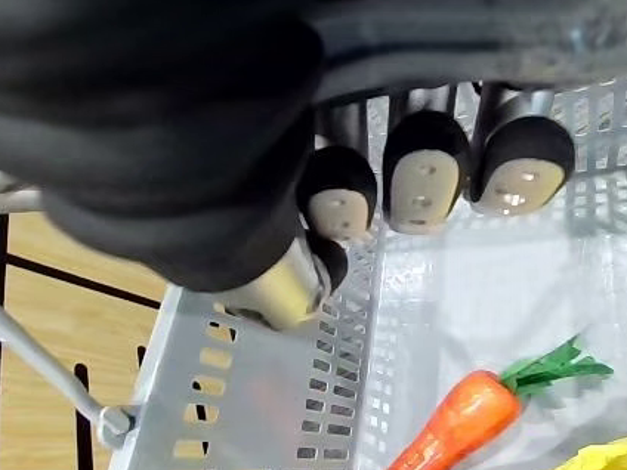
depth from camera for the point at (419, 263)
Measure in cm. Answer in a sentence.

From the lens, the point at (419, 263) is about 36.5 centimeters away.

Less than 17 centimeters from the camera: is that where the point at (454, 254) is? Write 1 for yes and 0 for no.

0

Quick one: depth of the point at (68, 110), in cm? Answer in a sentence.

From where the picture was taken, the point at (68, 110) is about 5.1 centimeters away.

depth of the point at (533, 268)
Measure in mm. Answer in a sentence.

From the viewpoint of this photo, the point at (533, 268) is 318 millimeters away.

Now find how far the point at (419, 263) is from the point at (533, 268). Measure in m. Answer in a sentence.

The vector from the point at (533, 268) to the point at (419, 263) has a length of 0.086 meters.

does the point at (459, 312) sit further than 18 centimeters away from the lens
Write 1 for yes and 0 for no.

1

